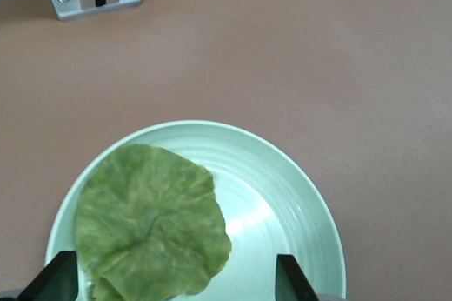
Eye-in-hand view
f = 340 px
- State the distance between the gripper fingertips and the plate at pixel x=290, y=209. Answer in centimeters. Leave out the unit.
= 12.5
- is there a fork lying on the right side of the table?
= no, the right side of the table is empty.
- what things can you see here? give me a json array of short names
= ["plate", "lettuce leaf", "brown tabletop", "black gripper fingers", "metallic object"]
- Is the gripper pointing at the lettuce at pixel x=151, y=226 tightly enough, meaning within 0.92 centimeters? True or false?
= false
- How far forward must the end effector still travel before its fingertips come level with the lettuce at pixel x=151, y=226? Answer in centimeters. Leave out the unit.
= 7.1
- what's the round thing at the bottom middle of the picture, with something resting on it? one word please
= plate
